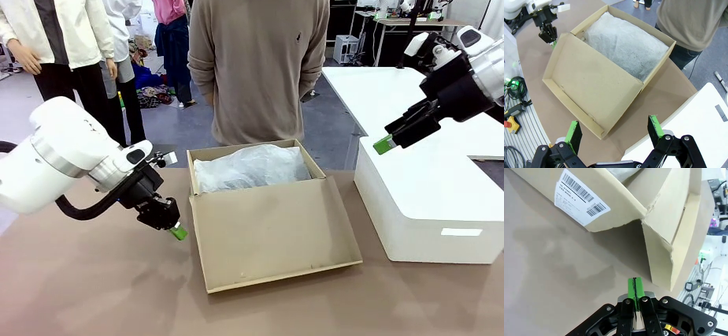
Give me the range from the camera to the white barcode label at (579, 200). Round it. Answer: It's roughly 10 centimeters from the lens.
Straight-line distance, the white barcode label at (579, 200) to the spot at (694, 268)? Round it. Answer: That's roughly 73 centimeters.
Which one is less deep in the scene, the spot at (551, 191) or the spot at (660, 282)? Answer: It looks like the spot at (551, 191) is nearer.
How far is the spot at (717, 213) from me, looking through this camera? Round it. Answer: Around 173 centimeters.
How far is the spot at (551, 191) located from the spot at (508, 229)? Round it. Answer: Straight line: 8 centimeters.
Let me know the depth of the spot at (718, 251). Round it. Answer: Somewhere near 53 centimeters.
